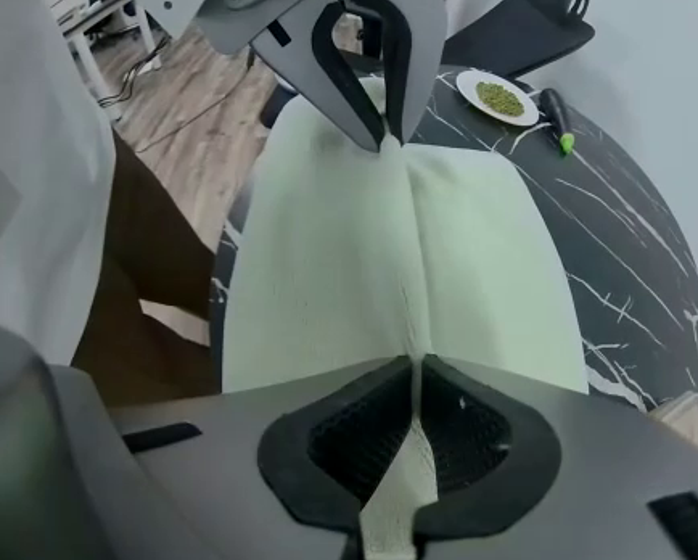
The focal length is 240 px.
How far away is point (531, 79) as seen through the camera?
1.871ft

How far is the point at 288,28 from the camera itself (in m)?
0.08

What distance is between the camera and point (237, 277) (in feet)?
0.62

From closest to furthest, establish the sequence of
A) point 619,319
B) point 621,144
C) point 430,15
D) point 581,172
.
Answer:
point 430,15, point 619,319, point 581,172, point 621,144

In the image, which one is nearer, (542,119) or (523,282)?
(523,282)

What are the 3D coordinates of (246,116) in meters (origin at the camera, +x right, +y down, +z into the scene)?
(-0.612, -0.859, 1.168)

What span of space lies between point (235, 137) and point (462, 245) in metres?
1.35

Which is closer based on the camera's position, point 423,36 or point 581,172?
point 423,36

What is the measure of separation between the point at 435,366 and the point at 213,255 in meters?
0.50

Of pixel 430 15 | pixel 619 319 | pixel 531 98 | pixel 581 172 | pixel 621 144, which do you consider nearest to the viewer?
pixel 430 15

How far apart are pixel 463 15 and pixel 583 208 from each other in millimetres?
1776

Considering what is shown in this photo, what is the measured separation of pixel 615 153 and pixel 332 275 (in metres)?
0.60

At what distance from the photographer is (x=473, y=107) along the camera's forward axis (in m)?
0.27

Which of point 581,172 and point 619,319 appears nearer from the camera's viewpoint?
point 619,319

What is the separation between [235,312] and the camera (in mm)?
183

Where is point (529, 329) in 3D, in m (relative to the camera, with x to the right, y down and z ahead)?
(0.146, 0.047, 0.166)

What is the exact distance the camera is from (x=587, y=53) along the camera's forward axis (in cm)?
31.8

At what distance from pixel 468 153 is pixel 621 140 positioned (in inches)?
27.13

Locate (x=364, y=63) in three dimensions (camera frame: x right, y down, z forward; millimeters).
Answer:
(9, -764, 673)

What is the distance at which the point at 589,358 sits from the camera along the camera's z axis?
163mm

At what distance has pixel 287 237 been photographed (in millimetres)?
186

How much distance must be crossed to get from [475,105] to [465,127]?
53 mm

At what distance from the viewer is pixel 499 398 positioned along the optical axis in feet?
0.22
